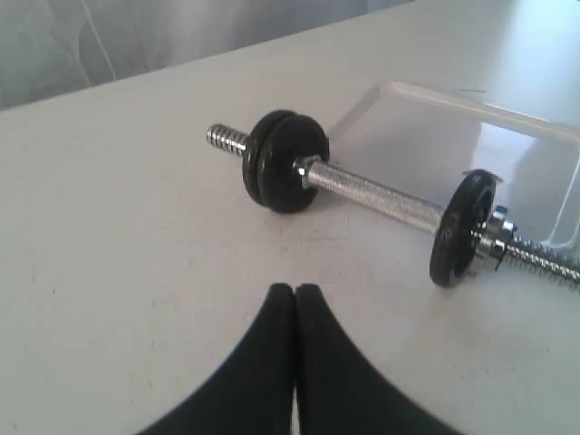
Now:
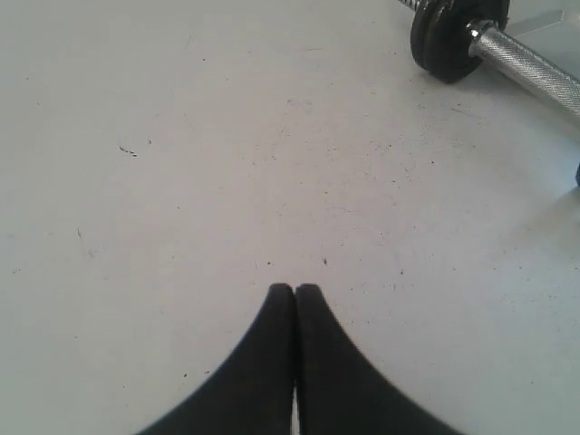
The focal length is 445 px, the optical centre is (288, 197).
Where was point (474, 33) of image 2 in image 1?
[301, 170]
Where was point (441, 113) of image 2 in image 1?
[302, 251]
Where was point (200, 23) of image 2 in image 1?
[45, 243]
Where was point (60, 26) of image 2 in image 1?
out of view
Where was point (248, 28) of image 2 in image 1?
[96, 227]
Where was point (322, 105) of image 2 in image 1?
[188, 294]
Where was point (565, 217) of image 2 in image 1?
[435, 328]
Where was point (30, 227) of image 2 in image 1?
out of view
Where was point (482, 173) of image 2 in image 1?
[353, 308]
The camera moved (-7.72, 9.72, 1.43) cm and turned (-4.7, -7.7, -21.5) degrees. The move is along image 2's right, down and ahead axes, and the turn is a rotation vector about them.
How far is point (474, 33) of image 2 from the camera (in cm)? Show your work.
Match in image 1: (301, 170)
Lens distortion: small
Without the rotation = (301, 170) rotated by (4.7, 7.7, 21.5) degrees = (377, 151)
Shift in y = 151 - 33 = 118 px
Pixels from centre = 151 - 197 = -46 px
Depth = (focal length * move down - pixels from centre * move ahead) / shift = (445 * 9.72 - (-46) * 1.43) / 118 = (4325.4 - (-65.78)) / 118 = 4391.18 / 118 = 37.2 cm
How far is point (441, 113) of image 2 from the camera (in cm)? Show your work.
Match in image 1: (302, 251)
Lens distortion: small
Without the rotation = (302, 251) rotated by (4.7, 7.7, 21.5) degrees = (347, 228)
Shift in y = 228 - 113 = 115 px
Pixels from centre = 228 - 197 = 31 px
Depth = (focal length * move down - pixels from centre * move ahead) / shift = (445 * 9.72 - 31 * 1.43) / 115 = (4325.4 - 44.33) / 115 = 4281.07 / 115 = 37.2 cm
